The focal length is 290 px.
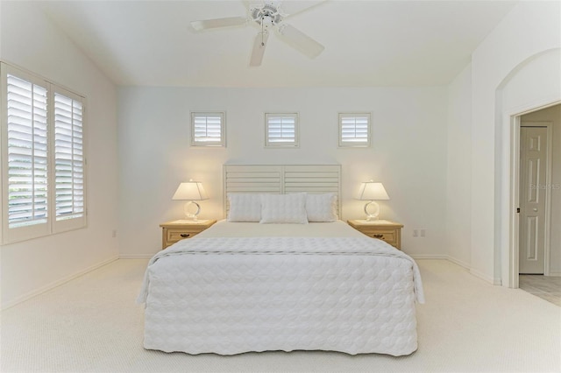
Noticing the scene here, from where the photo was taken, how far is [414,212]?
4.64 m

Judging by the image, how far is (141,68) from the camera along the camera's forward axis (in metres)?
4.19

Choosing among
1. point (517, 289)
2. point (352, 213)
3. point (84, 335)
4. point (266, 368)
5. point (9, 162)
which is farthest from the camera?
point (352, 213)

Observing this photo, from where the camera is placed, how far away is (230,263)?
2.13 meters

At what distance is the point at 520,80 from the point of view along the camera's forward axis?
327 cm

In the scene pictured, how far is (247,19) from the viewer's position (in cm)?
227

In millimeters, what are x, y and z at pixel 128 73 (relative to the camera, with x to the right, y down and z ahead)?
(-2229, -1664, 4297)

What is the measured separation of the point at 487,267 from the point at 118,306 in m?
4.21

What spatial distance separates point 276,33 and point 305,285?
6.94ft

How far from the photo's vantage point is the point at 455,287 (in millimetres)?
3406

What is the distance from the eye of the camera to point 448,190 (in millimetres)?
4594

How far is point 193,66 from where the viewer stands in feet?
13.5

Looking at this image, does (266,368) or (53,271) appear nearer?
(266,368)

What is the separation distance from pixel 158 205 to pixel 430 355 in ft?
13.3

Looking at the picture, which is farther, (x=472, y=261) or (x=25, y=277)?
(x=472, y=261)

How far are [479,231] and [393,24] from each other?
2808mm

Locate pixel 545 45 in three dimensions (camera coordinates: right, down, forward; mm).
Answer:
(2599, -1379, 2873)

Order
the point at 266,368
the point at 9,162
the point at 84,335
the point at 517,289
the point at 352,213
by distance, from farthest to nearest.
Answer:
1. the point at 352,213
2. the point at 517,289
3. the point at 9,162
4. the point at 84,335
5. the point at 266,368

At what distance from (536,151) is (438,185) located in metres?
1.26

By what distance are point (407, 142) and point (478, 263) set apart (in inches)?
78.0

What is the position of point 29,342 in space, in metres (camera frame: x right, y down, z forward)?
(-1.92, 1.19, 2.24)

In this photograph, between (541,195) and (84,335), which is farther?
(541,195)

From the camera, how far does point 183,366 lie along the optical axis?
6.44ft
